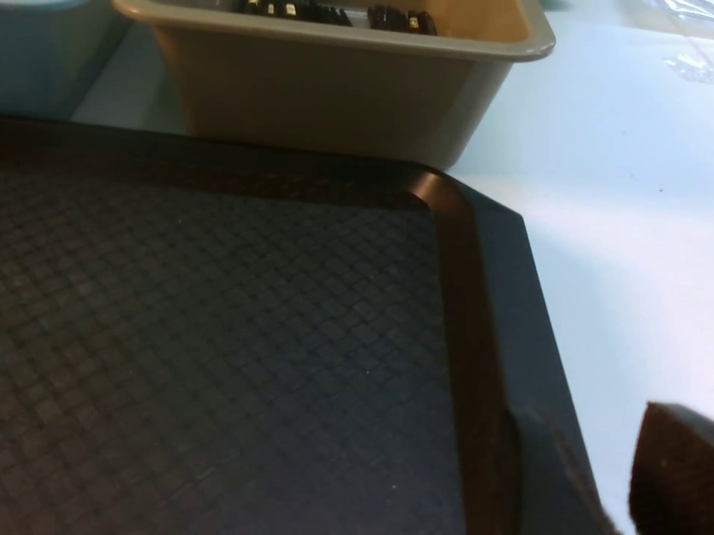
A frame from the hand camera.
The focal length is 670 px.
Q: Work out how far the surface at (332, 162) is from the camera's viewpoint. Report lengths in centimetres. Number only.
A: 38.6
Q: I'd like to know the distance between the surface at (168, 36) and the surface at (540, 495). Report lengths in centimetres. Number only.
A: 31.6
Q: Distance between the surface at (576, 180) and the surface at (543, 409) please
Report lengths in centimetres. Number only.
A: 20.1
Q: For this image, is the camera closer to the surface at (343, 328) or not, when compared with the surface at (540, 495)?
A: No
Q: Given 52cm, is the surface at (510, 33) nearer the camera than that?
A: Yes
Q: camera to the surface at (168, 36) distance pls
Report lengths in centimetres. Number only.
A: 34.0
